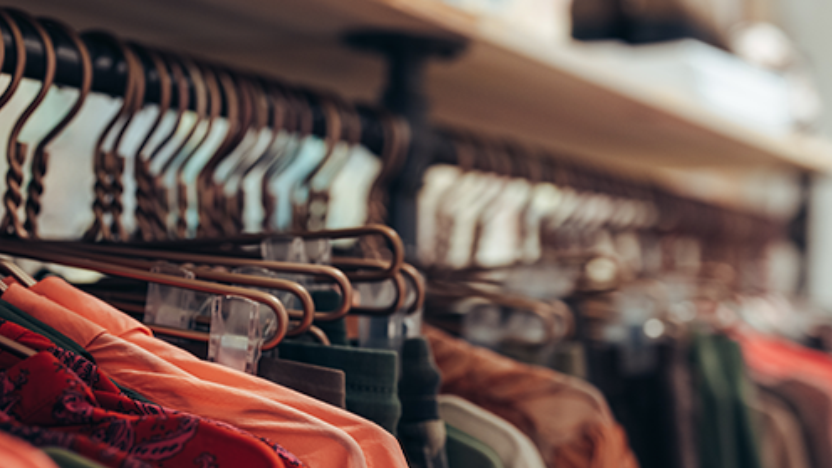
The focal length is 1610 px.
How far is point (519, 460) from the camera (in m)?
1.055
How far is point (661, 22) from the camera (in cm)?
187.9
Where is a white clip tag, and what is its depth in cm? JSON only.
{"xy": [235, 332], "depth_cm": 95.4}
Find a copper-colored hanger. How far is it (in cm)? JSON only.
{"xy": [146, 277], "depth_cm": 95.4}
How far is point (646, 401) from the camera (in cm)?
132.6
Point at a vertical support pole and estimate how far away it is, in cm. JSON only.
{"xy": [410, 111], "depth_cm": 129.5}
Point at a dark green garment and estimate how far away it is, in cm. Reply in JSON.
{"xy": [430, 448], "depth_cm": 100.0}
